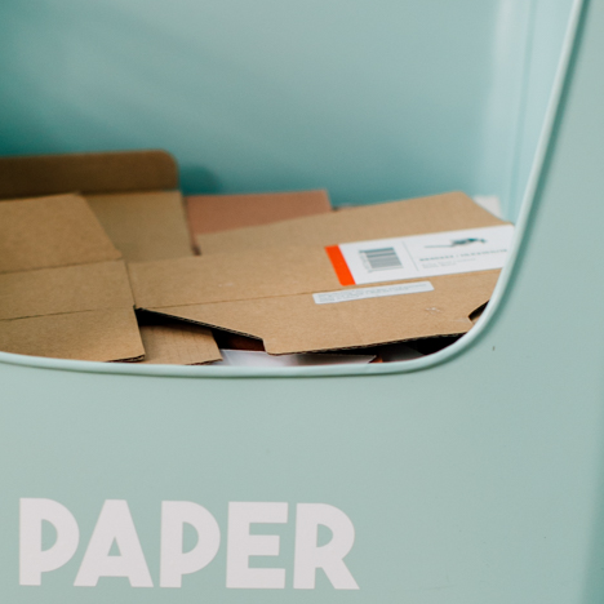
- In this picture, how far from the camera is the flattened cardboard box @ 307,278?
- 109.1cm
